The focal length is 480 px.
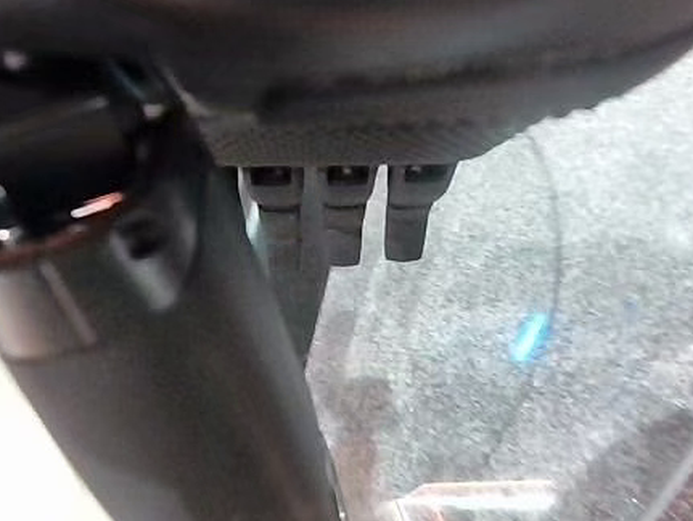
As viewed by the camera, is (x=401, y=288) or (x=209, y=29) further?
(x=401, y=288)

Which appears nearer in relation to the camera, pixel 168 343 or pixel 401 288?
pixel 168 343

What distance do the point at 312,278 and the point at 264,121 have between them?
6.7 cm

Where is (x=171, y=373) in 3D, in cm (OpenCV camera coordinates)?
(-2.4, 1.5, 6.3)

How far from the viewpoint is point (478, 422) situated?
574 mm

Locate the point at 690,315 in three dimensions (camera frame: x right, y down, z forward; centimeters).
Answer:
(33.1, 5.6, 50.2)

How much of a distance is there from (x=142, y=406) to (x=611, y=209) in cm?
57.4

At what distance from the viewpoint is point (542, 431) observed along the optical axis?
54.0cm

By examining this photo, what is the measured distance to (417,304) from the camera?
0.63 m

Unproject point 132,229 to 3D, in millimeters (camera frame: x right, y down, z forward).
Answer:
(-25, -4, 54)

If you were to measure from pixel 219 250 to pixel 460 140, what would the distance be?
38 mm

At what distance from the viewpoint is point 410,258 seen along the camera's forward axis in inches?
5.22

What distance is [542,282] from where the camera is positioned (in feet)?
1.85

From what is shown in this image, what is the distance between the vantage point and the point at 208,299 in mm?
64

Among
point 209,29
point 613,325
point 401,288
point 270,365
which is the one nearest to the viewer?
point 209,29

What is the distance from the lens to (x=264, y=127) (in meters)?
0.07

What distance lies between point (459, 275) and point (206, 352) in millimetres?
565

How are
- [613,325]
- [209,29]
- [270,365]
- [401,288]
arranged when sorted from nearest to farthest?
1. [209,29]
2. [270,365]
3. [613,325]
4. [401,288]

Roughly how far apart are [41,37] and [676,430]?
591mm

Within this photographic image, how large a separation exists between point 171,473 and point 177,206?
0.138 feet

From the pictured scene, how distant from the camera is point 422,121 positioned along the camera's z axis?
68 mm

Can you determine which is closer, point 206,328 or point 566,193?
point 206,328

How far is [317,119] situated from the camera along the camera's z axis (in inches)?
2.54
